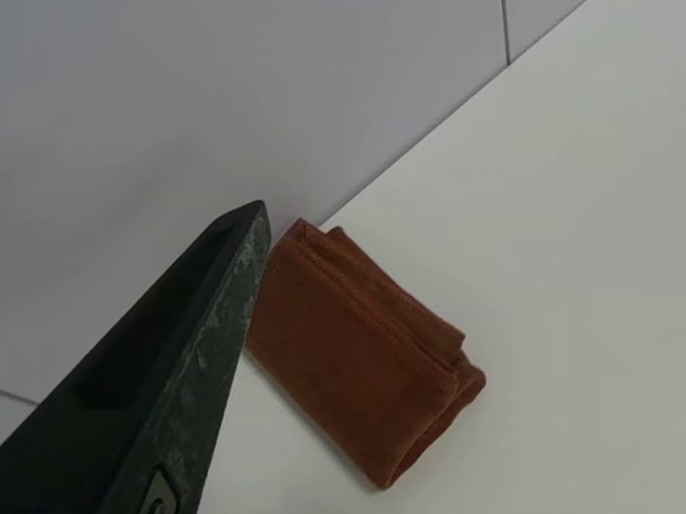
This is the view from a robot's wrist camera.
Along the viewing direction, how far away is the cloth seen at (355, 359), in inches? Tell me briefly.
The camera is separated from the cloth seen at (355, 359) by 15.0 in.
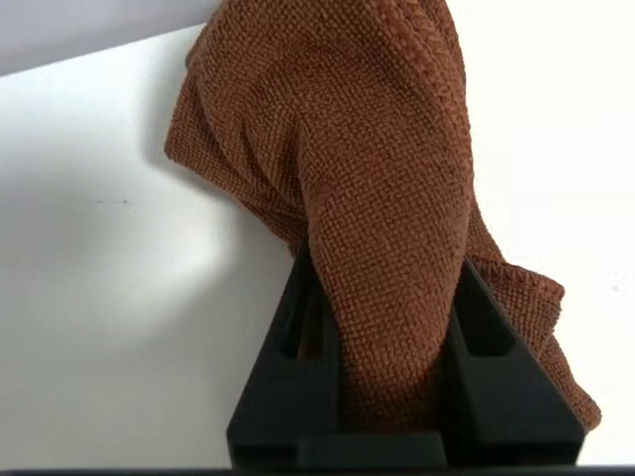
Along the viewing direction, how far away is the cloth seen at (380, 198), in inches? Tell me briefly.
The camera is separated from the cloth seen at (380, 198) by 3.2 in.
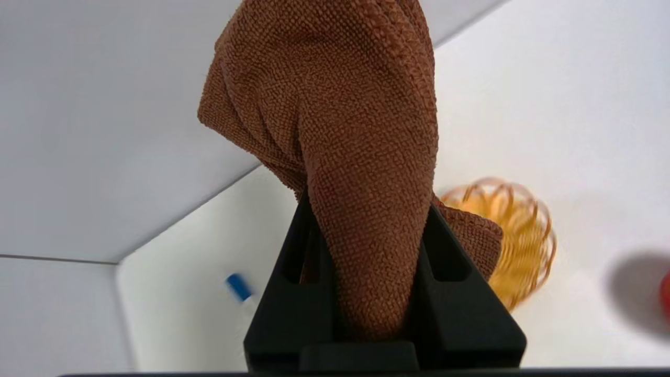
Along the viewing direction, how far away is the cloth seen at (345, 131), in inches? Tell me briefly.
The camera is separated from the cloth seen at (345, 131) by 3.2 in.
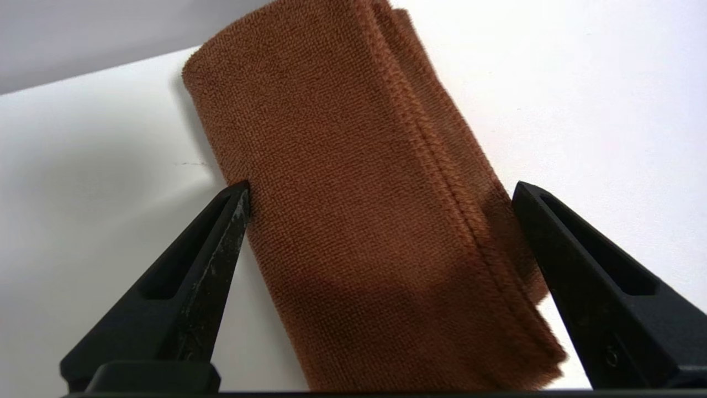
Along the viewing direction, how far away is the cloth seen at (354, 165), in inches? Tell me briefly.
The camera is separated from the cloth seen at (354, 165) by 4.7 in.
